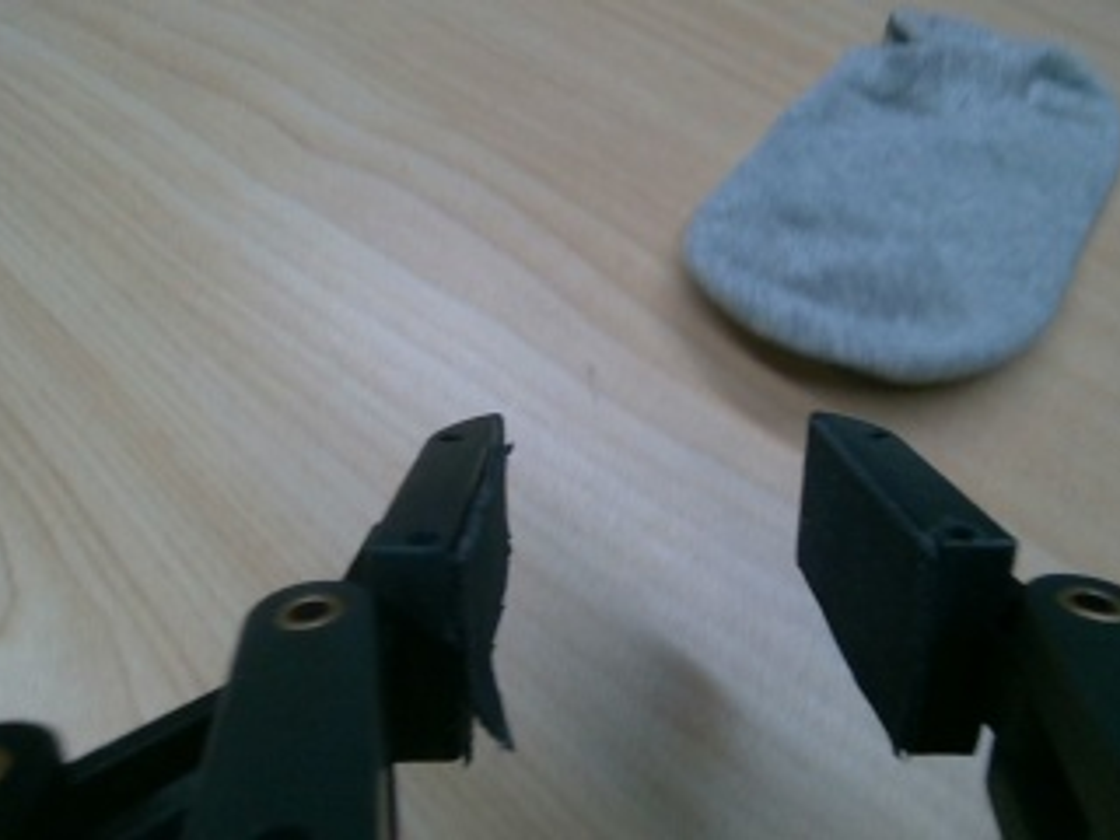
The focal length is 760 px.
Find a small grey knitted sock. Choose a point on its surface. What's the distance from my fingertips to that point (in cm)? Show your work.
Where the fingertips would meet: at (653, 464), depth ≈ 11.2 cm
Small grey knitted sock: at (887, 243), depth ≈ 17.6 cm
Ahead = object depth − fingertip depth = 17.6 − 11.2 = 6.4 cm
Right of the fingertips ≈ 5.9 cm
Down from the fingertips ≈ -4.7 cm
Straight-line distance = √(ahead² + right² + down²) = √(6.4² + 5.9² + (-4.7)²) = 9.9 cm
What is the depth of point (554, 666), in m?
0.12
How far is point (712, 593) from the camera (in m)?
0.13
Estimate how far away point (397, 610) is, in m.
0.07
